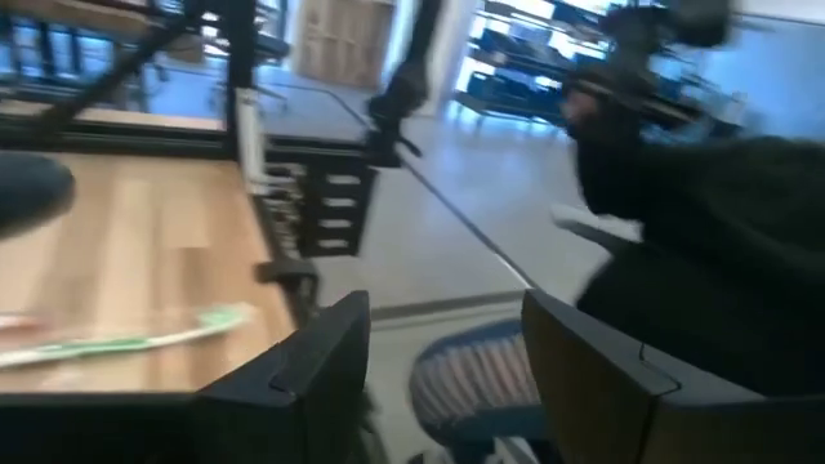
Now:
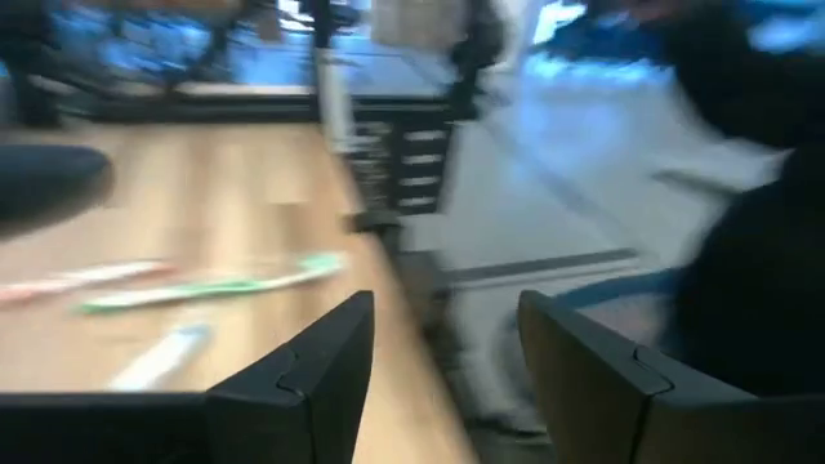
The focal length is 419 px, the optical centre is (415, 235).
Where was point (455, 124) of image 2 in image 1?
[374, 169]
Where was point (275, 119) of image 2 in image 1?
[184, 154]
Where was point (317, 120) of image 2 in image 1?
[233, 157]
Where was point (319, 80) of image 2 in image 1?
[236, 118]
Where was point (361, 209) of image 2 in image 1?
[273, 256]
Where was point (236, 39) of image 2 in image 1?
[146, 70]
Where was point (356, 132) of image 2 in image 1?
[273, 172]
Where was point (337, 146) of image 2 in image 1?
[252, 186]
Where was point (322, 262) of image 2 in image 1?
[225, 315]
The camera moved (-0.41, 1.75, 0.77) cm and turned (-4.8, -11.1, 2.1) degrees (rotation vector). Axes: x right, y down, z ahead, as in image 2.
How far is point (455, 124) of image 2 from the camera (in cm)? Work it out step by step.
Same point in image 1: (374, 169)
Lens distortion: small
Without the rotation = (374, 169) rotated by (4.8, 11.1, -2.1) degrees = (452, 133)
Disparity in y = 133 - 124 = 9 px, too small to triangulate
Depth ≈ 70.6 cm
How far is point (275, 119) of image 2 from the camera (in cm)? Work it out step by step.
Same point in image 1: (184, 154)
Lens distortion: small
Without the rotation = (184, 154) rotated by (4.8, 11.1, -2.1) degrees = (275, 132)
Disparity in y = 132 - 119 = 13 px
Pixels from centre = 132 - 235 = -103 px
Depth = (focal length * move down - pixels from centre * move ahead) / disparity = (419 * 1.75 - (-103) * 0.77) / 13 = (733.25 - (-79.31)) / 13 = 812.56 / 13 = 62.5 cm
